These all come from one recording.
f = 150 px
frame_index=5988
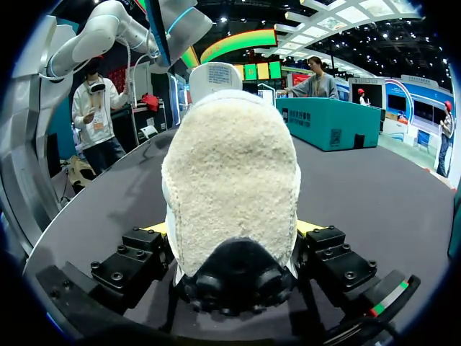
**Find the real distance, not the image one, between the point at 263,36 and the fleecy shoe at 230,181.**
The fleecy shoe at 230,181 lies at a distance from the point at 263,36 of about 8.36 m.

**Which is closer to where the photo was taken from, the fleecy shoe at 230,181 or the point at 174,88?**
Between the fleecy shoe at 230,181 and the point at 174,88, the one more in the foreground is the fleecy shoe at 230,181.

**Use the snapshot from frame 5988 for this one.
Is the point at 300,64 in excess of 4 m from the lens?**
Yep.

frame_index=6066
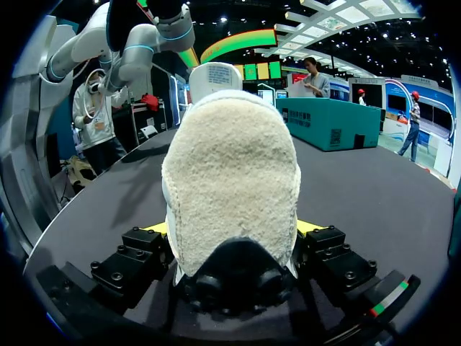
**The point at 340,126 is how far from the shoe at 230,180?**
The distance separating the shoe at 230,180 and the point at 340,126 is roughly 0.41 m.

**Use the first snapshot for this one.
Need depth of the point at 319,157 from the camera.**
Measured from the camera, the point at 319,157 is 0.32 m away.

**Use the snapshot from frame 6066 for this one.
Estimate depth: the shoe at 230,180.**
Seen from the camera, the shoe at 230,180 lies at a depth of 0.06 m.

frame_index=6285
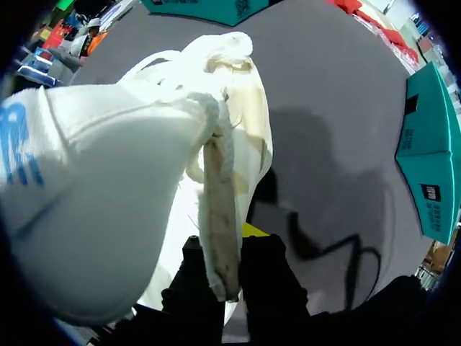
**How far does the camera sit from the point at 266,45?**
The image puts the point at 266,45 at a depth of 0.20 m.

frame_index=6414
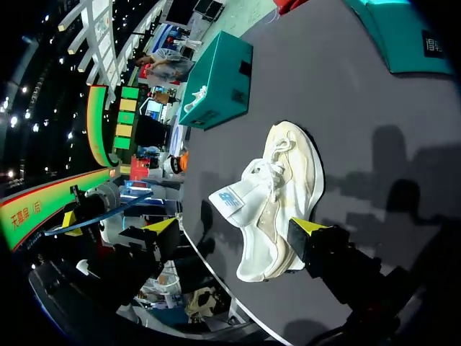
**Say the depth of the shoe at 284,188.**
The camera is separated from the shoe at 284,188 by 0.22 m.

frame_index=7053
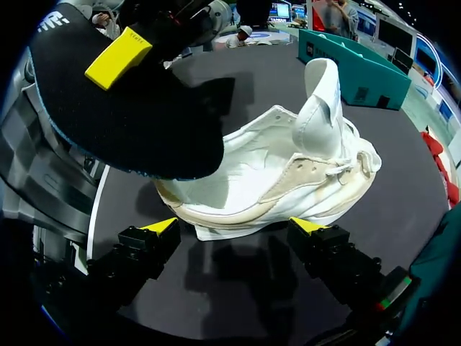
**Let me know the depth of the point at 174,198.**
The point at 174,198 sits 0.11 m from the camera.

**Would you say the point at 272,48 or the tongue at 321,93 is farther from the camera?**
Between the point at 272,48 and the tongue at 321,93, the more distant from the lens is the point at 272,48.

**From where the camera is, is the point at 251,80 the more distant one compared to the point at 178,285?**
Yep.

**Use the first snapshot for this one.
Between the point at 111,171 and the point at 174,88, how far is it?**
Between the point at 174,88 and the point at 111,171, the distance is 6.38 m.

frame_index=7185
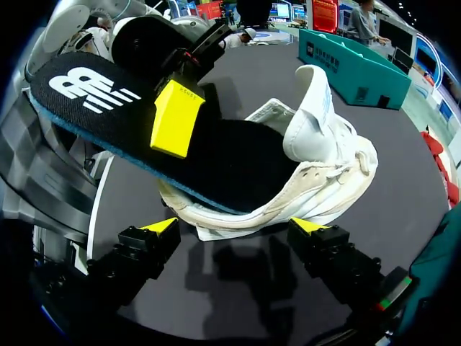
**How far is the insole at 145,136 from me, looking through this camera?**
The camera is separated from the insole at 145,136 by 0.07 m.

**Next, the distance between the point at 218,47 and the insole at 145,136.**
The actual distance between the point at 218,47 and the insole at 145,136 is close to 0.11 m.

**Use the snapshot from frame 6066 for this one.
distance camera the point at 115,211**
The image puts the point at 115,211 at a depth of 0.18 m.

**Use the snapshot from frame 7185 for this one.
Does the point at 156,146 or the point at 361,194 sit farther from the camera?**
Of the point at 156,146 and the point at 361,194, the more remote from the camera is the point at 361,194.

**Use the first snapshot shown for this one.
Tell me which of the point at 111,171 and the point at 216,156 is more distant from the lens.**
Of the point at 111,171 and the point at 216,156, the camera is farther from the point at 111,171.

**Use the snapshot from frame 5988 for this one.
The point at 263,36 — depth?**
Looking through the camera, the point at 263,36 is about 5.34 m away.

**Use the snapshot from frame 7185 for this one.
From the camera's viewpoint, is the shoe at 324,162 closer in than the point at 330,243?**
Nope.

